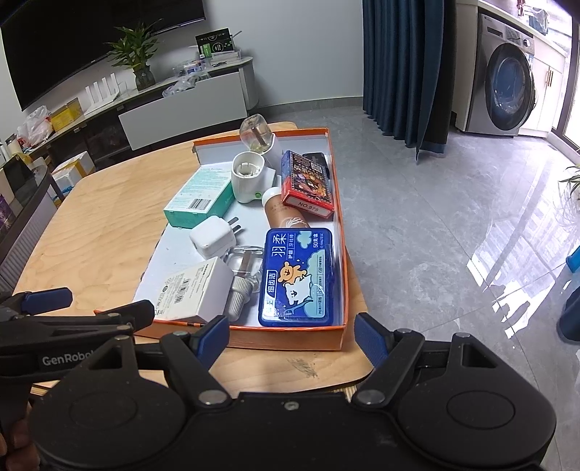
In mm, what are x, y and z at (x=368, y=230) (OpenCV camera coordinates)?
(252, -78, 858)

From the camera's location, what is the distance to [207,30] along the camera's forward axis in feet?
3.559

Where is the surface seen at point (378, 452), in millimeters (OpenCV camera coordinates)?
(16, 37, 39)

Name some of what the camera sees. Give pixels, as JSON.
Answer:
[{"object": "clear bottle", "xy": [243, 265]}]

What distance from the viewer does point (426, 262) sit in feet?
2.466

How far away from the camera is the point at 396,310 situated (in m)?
0.668

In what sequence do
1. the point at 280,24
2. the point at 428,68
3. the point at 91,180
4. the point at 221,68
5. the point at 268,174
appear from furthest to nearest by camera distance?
1. the point at 280,24
2. the point at 221,68
3. the point at 428,68
4. the point at 91,180
5. the point at 268,174

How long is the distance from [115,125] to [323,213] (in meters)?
1.422

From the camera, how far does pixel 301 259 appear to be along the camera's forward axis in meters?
0.227

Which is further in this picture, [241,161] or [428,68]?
[428,68]

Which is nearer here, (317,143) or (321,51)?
(317,143)

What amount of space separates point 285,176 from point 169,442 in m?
0.294

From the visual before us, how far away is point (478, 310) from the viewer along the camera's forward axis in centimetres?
63.3

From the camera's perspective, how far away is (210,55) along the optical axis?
1142 mm

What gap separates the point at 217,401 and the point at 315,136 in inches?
16.28

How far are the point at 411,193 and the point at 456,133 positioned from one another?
84.7cm

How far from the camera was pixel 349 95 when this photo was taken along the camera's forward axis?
1.570m

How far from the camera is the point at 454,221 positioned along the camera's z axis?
2.790 feet
